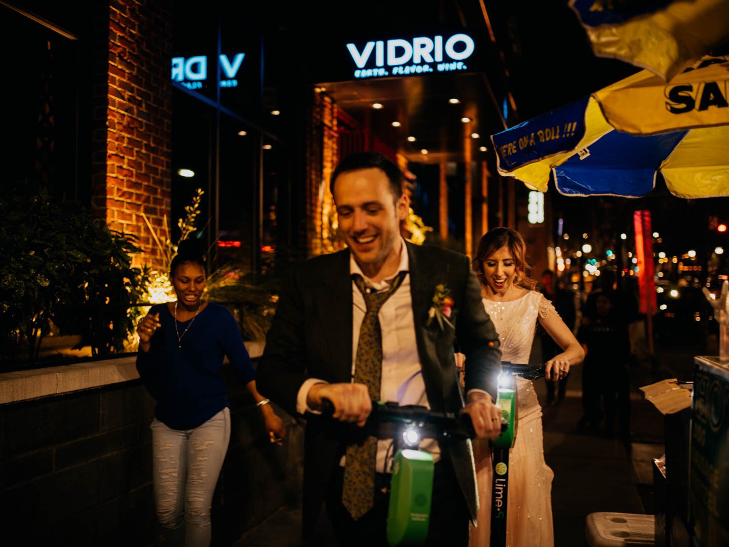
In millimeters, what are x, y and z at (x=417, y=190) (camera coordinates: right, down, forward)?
(1818, -2864, 22819)

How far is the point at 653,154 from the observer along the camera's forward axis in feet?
17.2

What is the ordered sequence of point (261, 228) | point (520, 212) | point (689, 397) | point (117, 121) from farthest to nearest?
point (520, 212), point (261, 228), point (117, 121), point (689, 397)

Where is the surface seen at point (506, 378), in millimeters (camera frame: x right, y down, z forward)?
(851, 629, 3983)

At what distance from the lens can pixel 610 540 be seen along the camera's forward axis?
428cm

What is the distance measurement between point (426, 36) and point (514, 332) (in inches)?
293

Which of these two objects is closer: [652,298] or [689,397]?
[689,397]

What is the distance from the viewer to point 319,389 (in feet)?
7.38

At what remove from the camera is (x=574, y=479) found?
7316 millimetres

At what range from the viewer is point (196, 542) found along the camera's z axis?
13.5 feet

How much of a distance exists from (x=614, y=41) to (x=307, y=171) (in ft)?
28.2

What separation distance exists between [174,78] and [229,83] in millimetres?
1010

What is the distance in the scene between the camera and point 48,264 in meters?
4.06

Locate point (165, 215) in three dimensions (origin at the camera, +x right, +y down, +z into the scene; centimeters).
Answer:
(-213, -62, 706)

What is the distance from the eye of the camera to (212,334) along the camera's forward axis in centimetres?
440

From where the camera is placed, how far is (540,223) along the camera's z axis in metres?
40.3

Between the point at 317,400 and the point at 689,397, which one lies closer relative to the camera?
the point at 317,400

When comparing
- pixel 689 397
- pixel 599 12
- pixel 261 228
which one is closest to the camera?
pixel 599 12

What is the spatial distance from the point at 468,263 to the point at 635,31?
4.19 ft

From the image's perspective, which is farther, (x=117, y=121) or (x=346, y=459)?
(x=117, y=121)

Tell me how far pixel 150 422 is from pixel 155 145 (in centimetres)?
333

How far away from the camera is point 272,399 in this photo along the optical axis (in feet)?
8.38

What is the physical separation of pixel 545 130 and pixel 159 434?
314 cm
